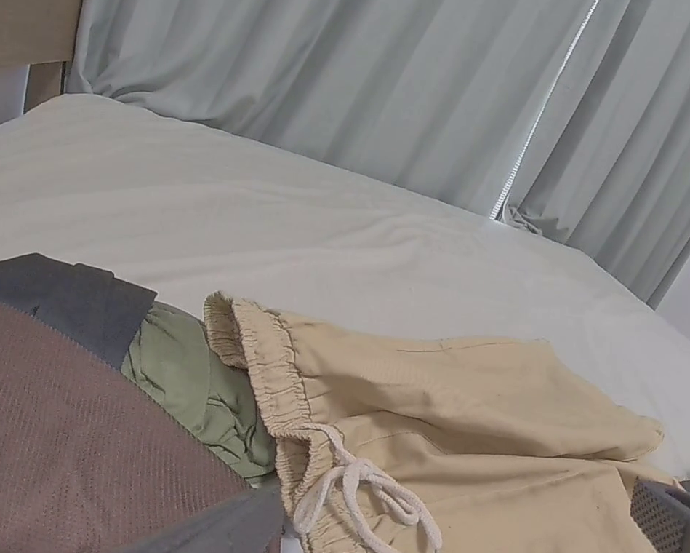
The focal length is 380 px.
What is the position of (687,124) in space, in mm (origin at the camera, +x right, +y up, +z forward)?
(1485, 744, 1181)

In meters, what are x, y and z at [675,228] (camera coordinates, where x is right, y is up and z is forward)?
(1.690, 0.287, 1.472)

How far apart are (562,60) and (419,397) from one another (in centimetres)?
134.1

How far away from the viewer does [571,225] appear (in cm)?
141.9

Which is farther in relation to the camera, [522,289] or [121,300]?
[522,289]

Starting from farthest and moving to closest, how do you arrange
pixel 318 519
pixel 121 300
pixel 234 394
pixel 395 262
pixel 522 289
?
1. pixel 522 289
2. pixel 395 262
3. pixel 121 300
4. pixel 234 394
5. pixel 318 519

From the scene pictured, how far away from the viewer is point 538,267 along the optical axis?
3.018 feet

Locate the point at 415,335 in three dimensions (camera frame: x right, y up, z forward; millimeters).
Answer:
(80, -68, 431)

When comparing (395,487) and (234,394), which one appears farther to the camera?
(234,394)

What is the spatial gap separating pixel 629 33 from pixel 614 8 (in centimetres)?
11.0

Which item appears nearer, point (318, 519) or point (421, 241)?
point (318, 519)

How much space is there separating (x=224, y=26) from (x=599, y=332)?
117.8 centimetres

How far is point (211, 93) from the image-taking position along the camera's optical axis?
3.247 ft

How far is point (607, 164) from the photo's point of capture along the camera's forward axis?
1258 mm

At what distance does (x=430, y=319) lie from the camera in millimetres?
477

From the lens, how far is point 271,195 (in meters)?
0.69

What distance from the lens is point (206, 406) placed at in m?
0.23

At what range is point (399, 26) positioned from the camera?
0.97m

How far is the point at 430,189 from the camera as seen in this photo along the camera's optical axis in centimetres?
126.8

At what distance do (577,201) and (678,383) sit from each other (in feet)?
3.33

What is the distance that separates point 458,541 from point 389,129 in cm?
112.8

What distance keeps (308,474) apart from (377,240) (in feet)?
1.65

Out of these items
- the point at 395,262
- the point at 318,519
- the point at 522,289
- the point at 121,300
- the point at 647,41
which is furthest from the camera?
the point at 647,41
